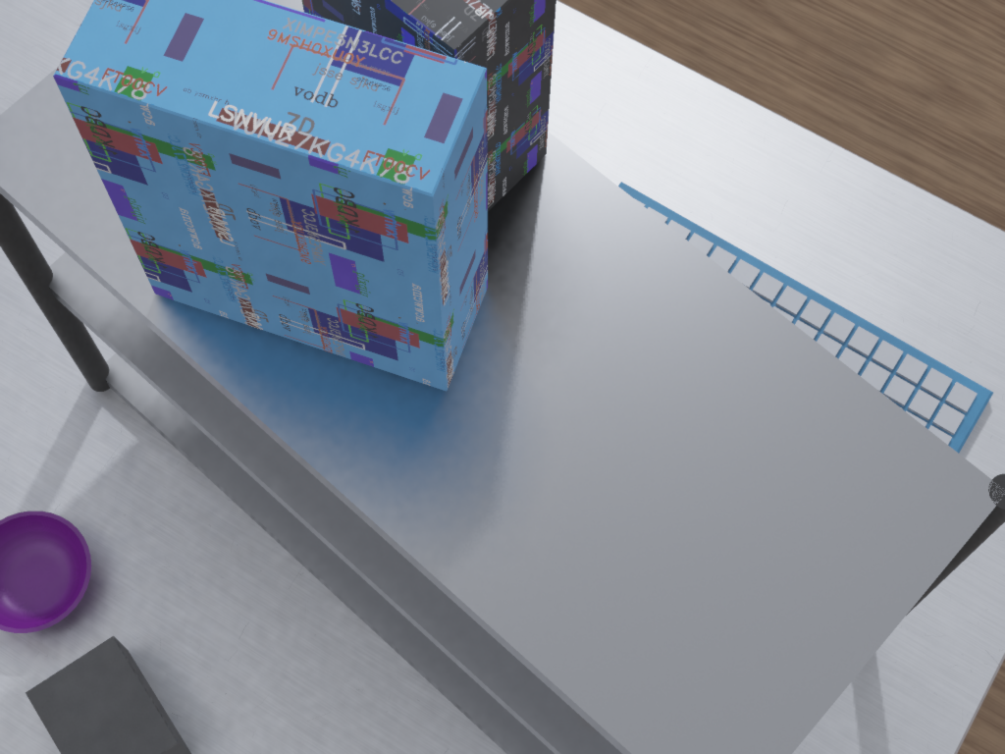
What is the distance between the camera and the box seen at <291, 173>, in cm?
Approximately 59.6 cm.
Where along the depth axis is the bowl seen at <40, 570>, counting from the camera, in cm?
About 104.0 cm from the camera.
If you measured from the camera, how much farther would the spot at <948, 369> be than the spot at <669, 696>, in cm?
38.7 cm farther.
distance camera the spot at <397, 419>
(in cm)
74.9 cm or so.
